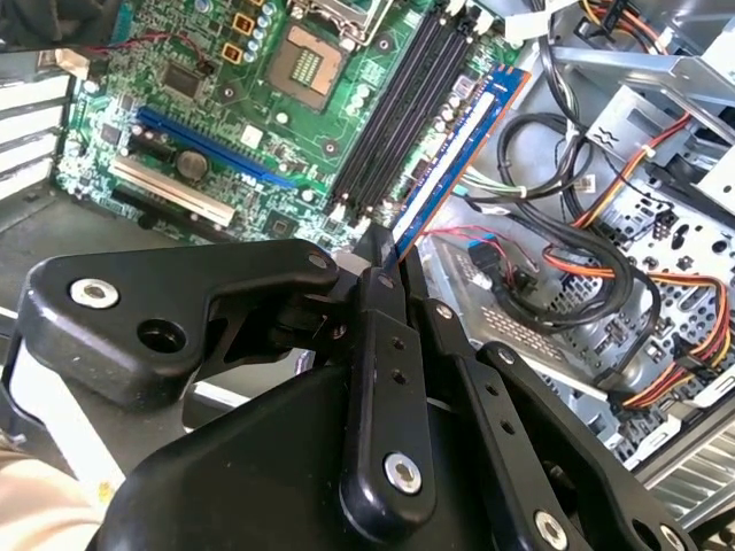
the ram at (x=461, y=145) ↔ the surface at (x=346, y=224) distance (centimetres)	21
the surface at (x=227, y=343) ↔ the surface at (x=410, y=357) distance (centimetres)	4
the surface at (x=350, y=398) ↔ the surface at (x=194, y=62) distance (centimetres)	29
